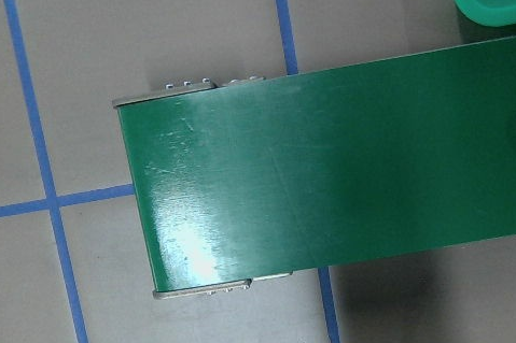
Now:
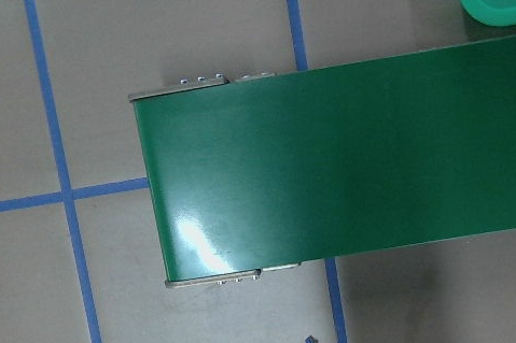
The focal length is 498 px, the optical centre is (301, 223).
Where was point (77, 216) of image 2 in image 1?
[62, 224]
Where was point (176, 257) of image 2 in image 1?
[164, 267]
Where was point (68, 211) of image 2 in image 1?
[53, 218]
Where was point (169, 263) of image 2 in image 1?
[157, 274]
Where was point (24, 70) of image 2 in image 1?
[5, 74]
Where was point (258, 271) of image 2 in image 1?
[248, 281]
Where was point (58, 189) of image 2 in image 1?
[43, 197]
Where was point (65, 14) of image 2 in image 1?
[47, 16]
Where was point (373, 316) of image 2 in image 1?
[367, 323]
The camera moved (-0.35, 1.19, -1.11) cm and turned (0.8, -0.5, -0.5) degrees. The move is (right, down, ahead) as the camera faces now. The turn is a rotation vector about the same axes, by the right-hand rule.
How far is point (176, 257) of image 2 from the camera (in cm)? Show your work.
Match in image 1: (164, 267)
Lens distortion: small
With the camera's turn undone = (164, 267) rotated by (-0.8, 0.5, 0.5) degrees = (168, 273)
Disparity in y = 273 - 257 = 16 px
Pixels from centre = 273 - 223 = 50 px
Depth = (focal length * move down - pixels from centre * move ahead) / disparity = (498 * 1.19 - 50 * (-1.11)) / 16 = (592.62 - (-55.5)) / 16 = 648.12 / 16 = 40.5 cm
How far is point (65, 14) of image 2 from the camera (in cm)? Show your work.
Match in image 1: (47, 16)
Lens distortion: small
With the camera's turn undone = (47, 16) rotated by (-0.8, 0.5, 0.5) degrees = (56, 23)
Disparity in x = 56 - 65 = -9 px, too small to triangulate
Depth ~ 45.8 cm
